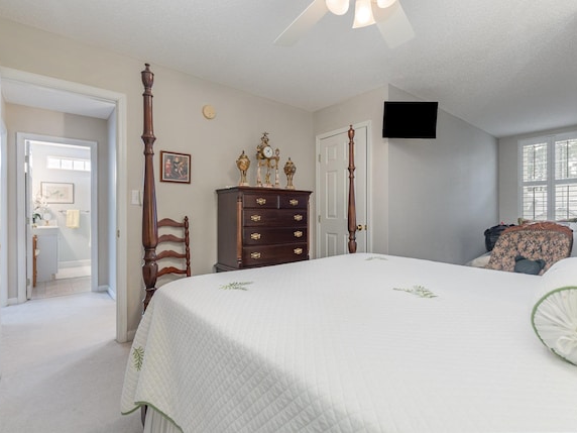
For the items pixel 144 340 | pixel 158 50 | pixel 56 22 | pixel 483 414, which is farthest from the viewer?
pixel 158 50

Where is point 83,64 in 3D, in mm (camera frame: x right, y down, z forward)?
(-1619, -1200, 2353)

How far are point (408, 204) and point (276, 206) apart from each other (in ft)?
5.21

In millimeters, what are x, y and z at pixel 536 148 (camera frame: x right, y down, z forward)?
(4190, -1147, 5404)

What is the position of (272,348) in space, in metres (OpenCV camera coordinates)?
(-0.04, 0.31, 0.71)

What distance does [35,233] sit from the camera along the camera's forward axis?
4.64m

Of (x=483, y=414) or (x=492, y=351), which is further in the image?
(x=492, y=351)

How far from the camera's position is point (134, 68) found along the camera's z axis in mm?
2600

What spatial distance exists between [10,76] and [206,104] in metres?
1.50

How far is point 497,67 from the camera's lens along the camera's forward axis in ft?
9.68

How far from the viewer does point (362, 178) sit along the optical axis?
3542mm

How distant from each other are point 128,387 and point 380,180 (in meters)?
2.94

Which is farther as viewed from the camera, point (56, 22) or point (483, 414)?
point (56, 22)

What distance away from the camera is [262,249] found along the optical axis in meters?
2.90

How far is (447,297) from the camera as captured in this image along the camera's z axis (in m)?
1.13

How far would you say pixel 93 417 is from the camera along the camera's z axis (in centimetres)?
156

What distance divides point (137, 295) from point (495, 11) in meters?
3.42

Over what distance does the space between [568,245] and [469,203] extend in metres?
2.11

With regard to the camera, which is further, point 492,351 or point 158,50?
point 158,50

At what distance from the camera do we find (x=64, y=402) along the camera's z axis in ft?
5.51

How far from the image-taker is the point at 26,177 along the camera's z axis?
12.2 ft

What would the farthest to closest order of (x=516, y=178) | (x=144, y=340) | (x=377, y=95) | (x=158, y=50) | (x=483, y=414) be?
(x=516, y=178) > (x=377, y=95) > (x=158, y=50) > (x=144, y=340) > (x=483, y=414)

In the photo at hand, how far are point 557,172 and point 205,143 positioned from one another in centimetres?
554
